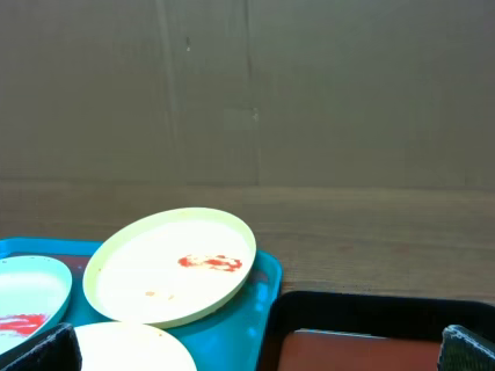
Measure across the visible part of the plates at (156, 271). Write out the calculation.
True span ≈ 18.2 cm
Opposite edges: (85, 290), (255, 247)
Span in the image = √((255 - 85)² + (290 - 247)²) = 175 px
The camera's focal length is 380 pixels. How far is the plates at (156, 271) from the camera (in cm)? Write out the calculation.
Depth = focal length × true span / span in the image = 380 × 18.2 / 175 = 39.5 cm
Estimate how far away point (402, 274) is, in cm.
40.2
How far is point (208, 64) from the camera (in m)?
0.592
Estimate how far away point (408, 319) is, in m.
0.309
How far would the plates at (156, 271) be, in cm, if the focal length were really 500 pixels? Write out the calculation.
Depth = focal length × true span / span in the image = 500 × 18.2 / 175 = 52.0 cm
